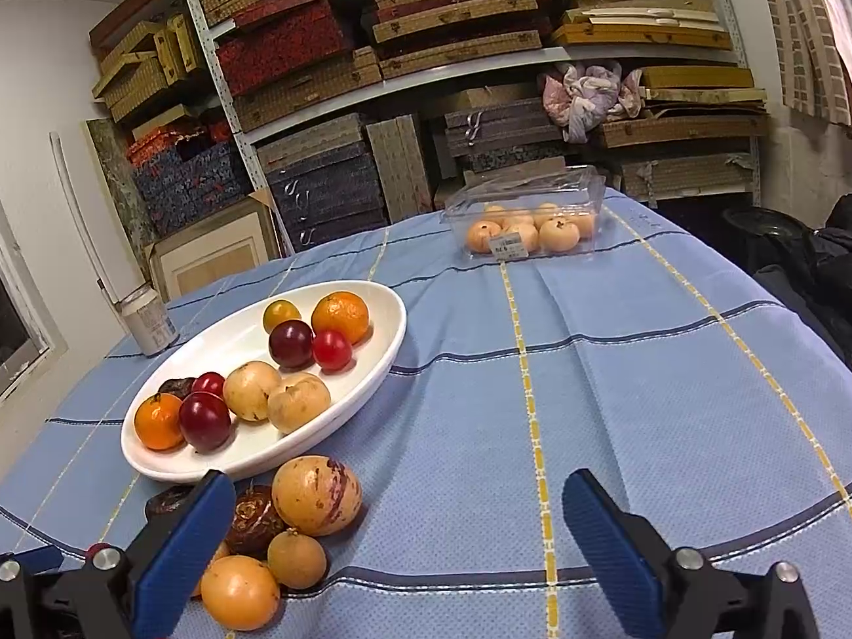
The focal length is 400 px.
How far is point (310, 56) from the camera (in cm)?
97.9
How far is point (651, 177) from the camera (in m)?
1.02
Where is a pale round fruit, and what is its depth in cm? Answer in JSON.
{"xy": [318, 497], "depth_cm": 17.4}
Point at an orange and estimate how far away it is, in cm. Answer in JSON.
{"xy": [343, 313], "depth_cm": 32.1}
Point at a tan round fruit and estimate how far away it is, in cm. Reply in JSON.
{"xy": [238, 585], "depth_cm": 15.2}
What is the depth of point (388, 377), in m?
0.30
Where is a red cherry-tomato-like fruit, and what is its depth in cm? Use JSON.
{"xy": [332, 352], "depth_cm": 29.8}
